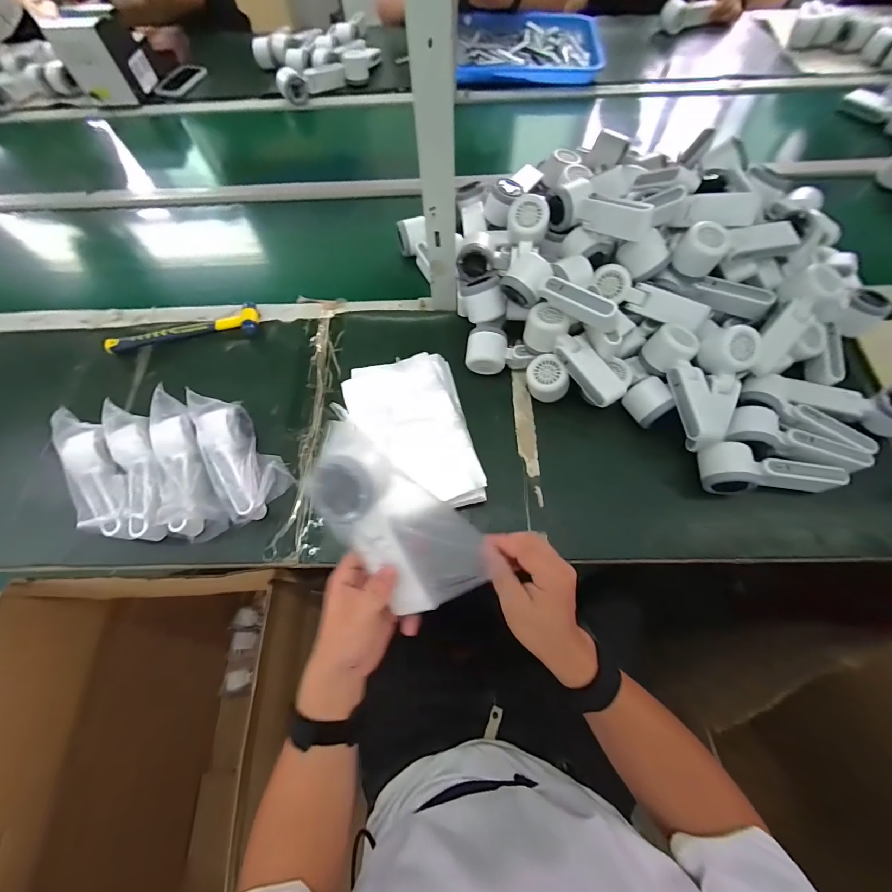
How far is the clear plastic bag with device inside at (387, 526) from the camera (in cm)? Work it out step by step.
Opposite edges: (329, 422), (462, 594)
Physical size across the view ≈ 19.1 cm
Size in pixels = √((462 - 329)² + (594 - 422)²) = 217 px
Focal length ≈ 380 px
Distance from the camera = focal length × physical size / size in pixels = 380 × 19.1 / 217 = 33.4 cm
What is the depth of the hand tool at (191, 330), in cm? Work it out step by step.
Opposite edges: (102, 343), (261, 317)
Physical size across the view ≈ 27.1 cm
Size in pixels = √((261 - 102)² + (343 - 317)²) = 161 px
Distance from the camera = focal length × physical size / size in pixels = 380 × 27.1 / 161 = 64.0 cm
